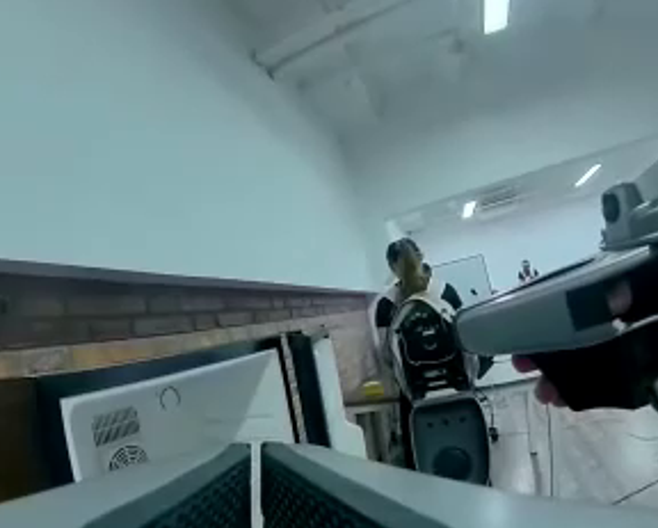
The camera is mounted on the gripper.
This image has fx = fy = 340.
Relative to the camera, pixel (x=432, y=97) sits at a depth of 314.6 cm.
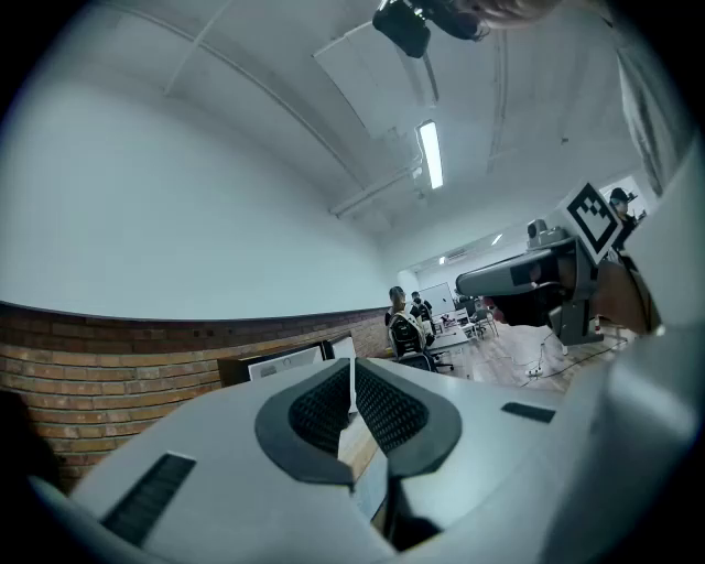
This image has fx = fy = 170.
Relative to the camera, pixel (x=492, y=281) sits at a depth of 13.2 cm.
